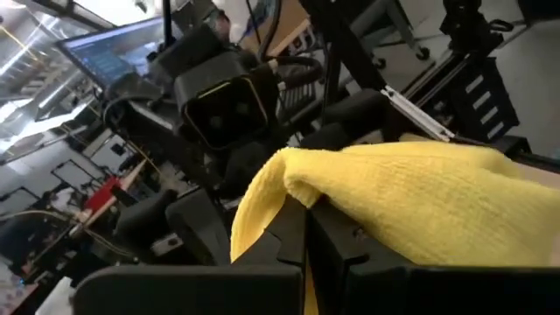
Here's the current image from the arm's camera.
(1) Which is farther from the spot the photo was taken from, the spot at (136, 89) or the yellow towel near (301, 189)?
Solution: the spot at (136, 89)
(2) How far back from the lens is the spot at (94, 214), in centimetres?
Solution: 393 cm
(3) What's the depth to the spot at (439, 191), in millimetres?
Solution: 74 mm
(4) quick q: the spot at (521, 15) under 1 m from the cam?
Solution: nope
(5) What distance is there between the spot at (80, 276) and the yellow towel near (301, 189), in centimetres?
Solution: 457 cm
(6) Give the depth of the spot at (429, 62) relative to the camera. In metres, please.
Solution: 2.50 m
